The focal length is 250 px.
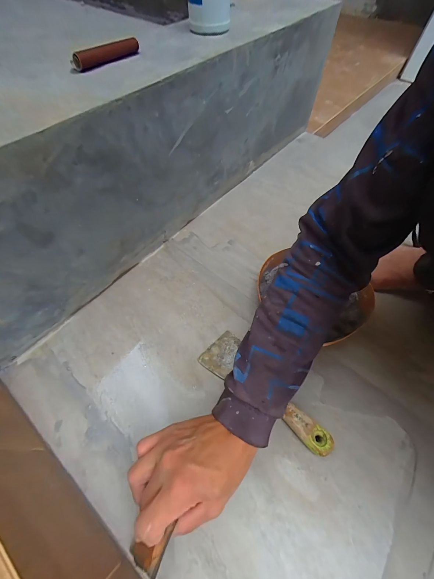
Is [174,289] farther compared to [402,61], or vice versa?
[402,61]

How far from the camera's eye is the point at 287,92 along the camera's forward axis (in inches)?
23.04

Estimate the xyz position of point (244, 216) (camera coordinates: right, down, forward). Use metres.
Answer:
(0.063, -0.166, 0.562)

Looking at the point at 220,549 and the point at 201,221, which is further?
the point at 201,221

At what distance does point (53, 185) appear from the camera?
0.287 m

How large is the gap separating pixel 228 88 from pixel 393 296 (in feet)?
1.525

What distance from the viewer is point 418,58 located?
1298mm

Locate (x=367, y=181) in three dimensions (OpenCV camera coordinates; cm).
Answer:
(13.4, -9.6, 22.1)

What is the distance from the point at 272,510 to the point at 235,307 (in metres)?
0.271

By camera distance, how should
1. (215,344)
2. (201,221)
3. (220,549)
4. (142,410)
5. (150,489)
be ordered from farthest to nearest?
(201,221)
(215,344)
(142,410)
(220,549)
(150,489)

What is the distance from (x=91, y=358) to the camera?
1.250ft

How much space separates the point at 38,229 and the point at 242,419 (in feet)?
1.058

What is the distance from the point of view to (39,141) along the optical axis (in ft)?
0.829

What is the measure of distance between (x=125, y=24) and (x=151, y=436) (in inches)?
43.02

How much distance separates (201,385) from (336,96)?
1.263m

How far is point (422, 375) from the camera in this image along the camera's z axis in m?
0.373

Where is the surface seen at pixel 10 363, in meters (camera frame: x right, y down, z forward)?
(-0.312, 0.112, 0.375)

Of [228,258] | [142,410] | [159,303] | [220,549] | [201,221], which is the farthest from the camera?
[201,221]

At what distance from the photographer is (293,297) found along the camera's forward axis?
27.4cm

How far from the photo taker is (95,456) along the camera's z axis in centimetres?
31.5

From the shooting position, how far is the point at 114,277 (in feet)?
1.478

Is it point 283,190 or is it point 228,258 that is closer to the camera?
point 228,258

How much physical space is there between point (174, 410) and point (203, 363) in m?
0.075
